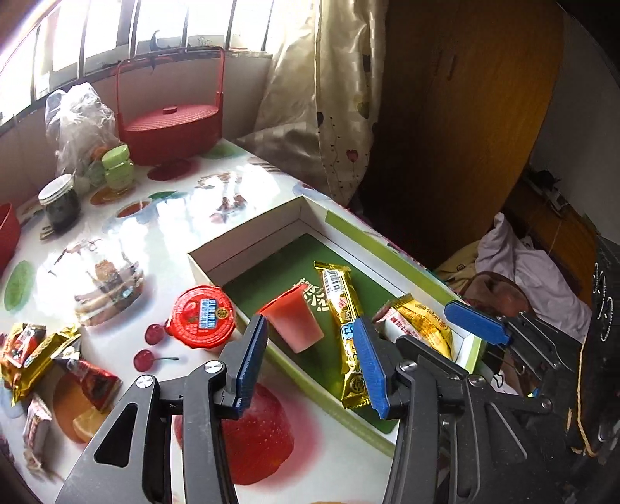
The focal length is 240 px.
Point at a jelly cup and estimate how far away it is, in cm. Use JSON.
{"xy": [289, 314], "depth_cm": 16.2}
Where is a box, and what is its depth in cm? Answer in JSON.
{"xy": [302, 219], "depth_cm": 28.4}
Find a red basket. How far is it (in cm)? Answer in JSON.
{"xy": [169, 133], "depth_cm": 32.3}
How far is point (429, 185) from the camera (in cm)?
80.6
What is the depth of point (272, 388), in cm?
15.6
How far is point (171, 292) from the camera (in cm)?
19.3
